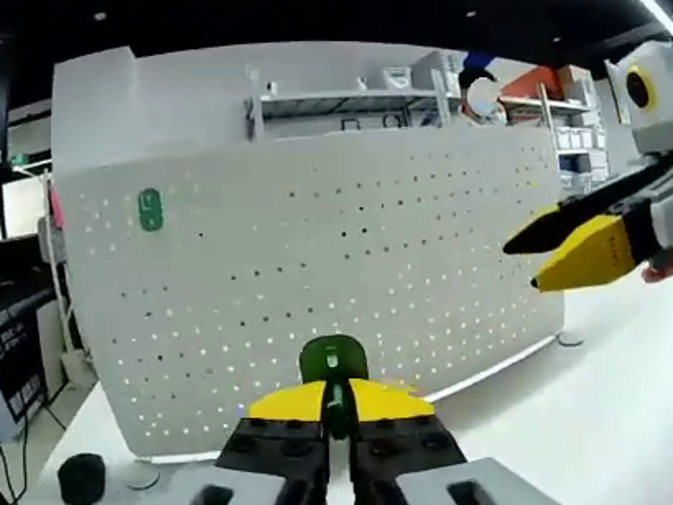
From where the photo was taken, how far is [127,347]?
1.095ft

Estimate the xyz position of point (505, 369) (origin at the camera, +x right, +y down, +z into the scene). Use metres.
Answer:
(0.268, 0.192, 0.488)

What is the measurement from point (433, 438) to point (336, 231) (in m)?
0.33

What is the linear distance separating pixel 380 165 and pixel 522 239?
0.731 ft

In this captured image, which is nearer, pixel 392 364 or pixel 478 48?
pixel 392 364

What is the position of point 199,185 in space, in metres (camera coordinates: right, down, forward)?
(-0.144, -0.069, 0.342)

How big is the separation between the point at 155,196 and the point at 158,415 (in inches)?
10.22

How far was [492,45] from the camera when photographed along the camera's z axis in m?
3.20

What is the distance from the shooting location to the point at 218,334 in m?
0.36

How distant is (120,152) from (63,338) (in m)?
1.53

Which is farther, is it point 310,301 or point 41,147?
point 41,147

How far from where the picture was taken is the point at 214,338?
14.28 inches

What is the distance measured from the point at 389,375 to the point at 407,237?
18.0 cm

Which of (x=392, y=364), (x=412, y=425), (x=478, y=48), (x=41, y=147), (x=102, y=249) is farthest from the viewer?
(x=478, y=48)

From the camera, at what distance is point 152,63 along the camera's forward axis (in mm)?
2376

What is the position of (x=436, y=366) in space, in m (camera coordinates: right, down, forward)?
(0.138, 0.159, 0.452)

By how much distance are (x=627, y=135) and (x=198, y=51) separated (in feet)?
18.64

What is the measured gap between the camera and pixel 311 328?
393mm

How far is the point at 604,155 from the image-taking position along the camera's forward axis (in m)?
3.69

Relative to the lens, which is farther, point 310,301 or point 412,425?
point 310,301

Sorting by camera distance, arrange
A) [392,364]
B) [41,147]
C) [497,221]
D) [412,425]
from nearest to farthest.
[412,425]
[392,364]
[497,221]
[41,147]

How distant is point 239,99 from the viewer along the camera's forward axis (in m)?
2.69

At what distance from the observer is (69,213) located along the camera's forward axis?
0.986ft
